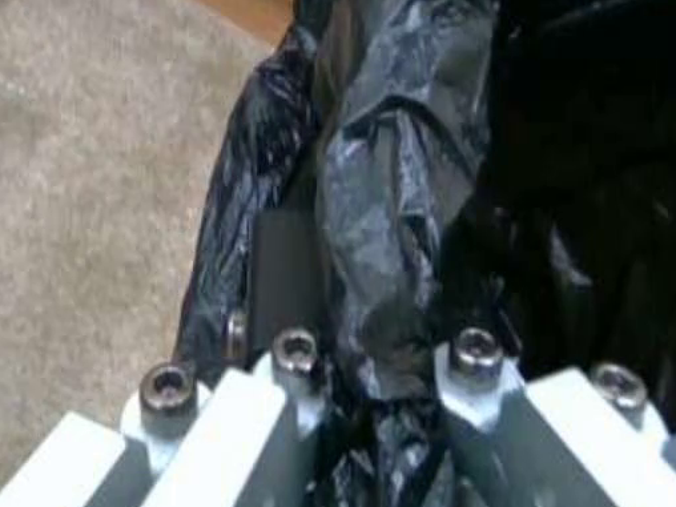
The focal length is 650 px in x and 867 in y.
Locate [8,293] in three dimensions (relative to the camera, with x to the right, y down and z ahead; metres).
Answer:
(-0.229, 0.021, 0.434)

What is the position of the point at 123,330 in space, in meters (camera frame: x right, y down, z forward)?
(-0.152, 0.041, 0.452)

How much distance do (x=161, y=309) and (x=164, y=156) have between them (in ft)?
0.397

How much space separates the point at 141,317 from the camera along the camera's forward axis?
462 millimetres

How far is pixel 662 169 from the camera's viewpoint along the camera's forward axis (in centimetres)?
21.8

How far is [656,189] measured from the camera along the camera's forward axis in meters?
0.220

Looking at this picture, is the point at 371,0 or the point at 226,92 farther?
the point at 226,92

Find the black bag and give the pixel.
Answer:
[391,222]

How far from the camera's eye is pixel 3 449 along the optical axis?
385 millimetres

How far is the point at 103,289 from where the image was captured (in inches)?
18.17

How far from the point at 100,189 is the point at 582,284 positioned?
39.1 cm

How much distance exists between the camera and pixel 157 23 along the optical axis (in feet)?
2.064

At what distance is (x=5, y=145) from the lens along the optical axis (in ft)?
1.617

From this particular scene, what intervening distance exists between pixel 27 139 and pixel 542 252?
0.429 meters

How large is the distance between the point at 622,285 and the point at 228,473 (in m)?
0.187

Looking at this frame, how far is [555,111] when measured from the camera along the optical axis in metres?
0.208
